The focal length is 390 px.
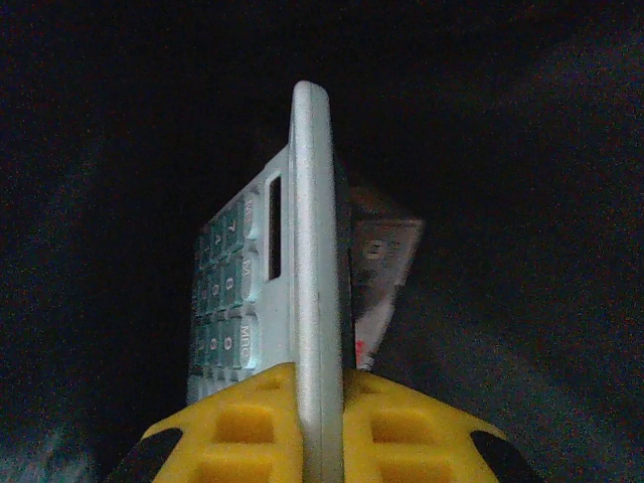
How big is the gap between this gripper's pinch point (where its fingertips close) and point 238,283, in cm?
5.7

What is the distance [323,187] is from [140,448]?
2.20 inches

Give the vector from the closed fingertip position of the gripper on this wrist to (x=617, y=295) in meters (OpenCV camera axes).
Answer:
(0.122, -0.011, 0.070)

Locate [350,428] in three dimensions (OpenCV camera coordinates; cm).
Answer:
(0.4, 3.1, 6.4)

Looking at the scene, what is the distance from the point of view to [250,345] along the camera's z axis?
4.69 inches

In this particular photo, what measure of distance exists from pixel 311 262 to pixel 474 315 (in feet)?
0.525

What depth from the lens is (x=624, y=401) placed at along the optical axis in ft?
0.543

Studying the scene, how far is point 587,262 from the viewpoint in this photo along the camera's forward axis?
0.558ft

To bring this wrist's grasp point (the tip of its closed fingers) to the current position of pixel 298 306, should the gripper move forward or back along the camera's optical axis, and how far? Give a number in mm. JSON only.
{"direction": "back", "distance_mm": 19}

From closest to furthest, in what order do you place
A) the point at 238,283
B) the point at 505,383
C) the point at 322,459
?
the point at 322,459
the point at 238,283
the point at 505,383

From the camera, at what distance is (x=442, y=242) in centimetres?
21.8

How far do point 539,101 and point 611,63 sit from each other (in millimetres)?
28

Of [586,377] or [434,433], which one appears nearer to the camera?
[434,433]

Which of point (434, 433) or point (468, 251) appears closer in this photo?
point (434, 433)

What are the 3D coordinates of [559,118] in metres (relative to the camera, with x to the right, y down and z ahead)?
(0.103, -0.053, 0.171)

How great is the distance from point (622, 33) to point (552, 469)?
194mm

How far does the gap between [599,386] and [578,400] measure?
0.012 meters

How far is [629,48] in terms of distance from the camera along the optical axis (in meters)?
0.152

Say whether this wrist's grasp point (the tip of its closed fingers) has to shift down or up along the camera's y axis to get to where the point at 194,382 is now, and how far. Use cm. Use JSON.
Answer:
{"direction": "down", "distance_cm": 3.3}

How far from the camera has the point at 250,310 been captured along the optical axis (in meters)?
0.127

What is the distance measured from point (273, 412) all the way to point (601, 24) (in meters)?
0.189

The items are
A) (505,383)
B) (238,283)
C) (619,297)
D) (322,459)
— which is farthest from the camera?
(505,383)

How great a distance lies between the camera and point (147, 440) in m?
0.061

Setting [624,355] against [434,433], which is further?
[624,355]

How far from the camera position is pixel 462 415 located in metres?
0.069

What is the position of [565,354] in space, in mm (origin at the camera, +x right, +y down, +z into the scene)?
(110, 54, 180)

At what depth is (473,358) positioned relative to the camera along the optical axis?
0.211m
